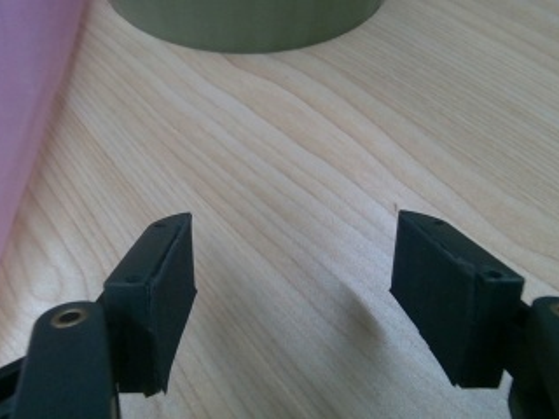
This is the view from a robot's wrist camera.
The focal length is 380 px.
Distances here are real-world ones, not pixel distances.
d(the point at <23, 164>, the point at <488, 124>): 7 inches
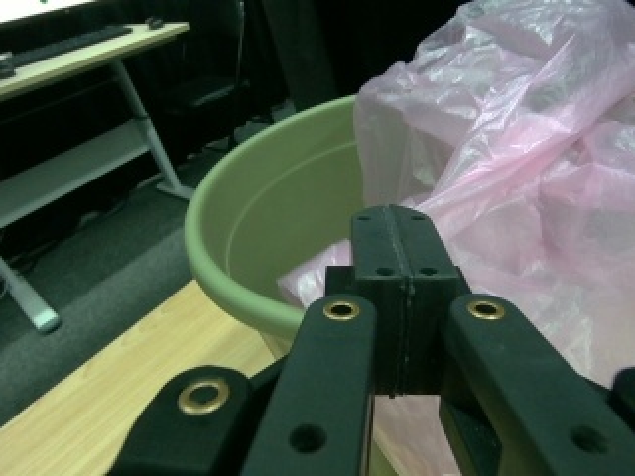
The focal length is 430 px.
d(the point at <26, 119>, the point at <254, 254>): 74 inches
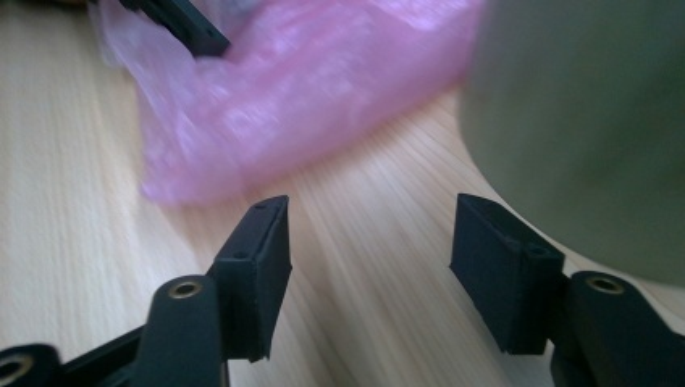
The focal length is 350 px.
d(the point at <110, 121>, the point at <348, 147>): 5 inches
